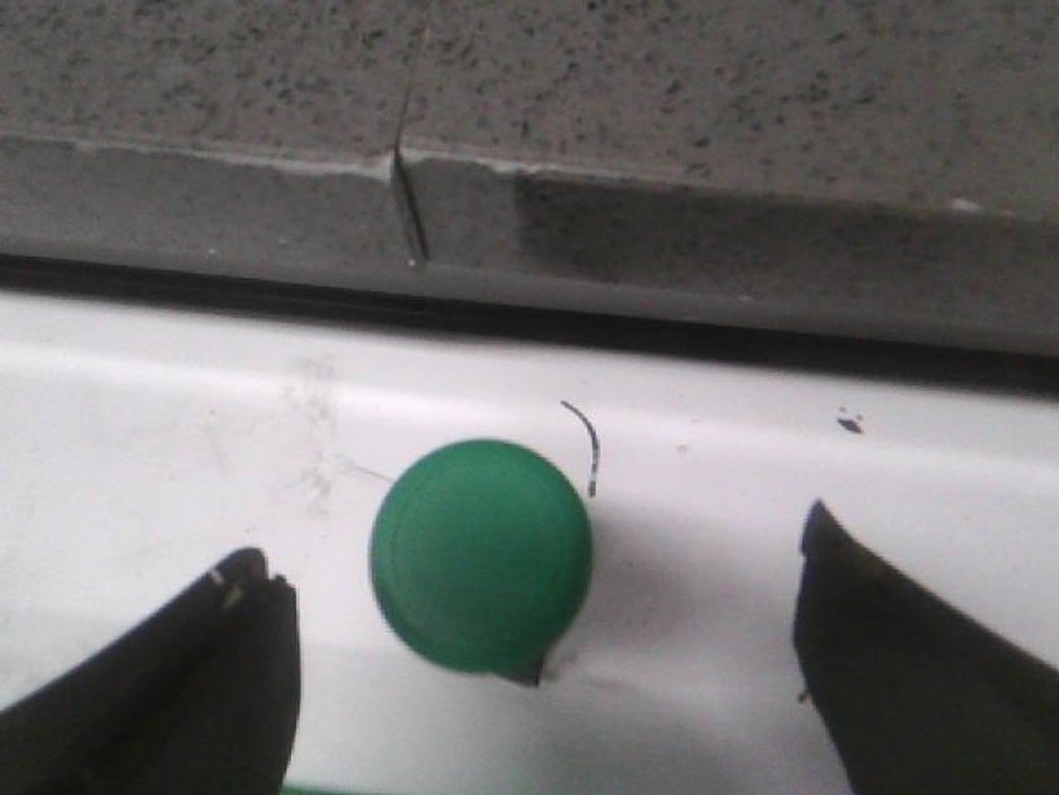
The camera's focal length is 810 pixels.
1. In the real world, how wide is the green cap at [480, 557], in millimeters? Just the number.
38
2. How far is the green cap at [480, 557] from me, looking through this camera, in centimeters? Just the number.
13.7
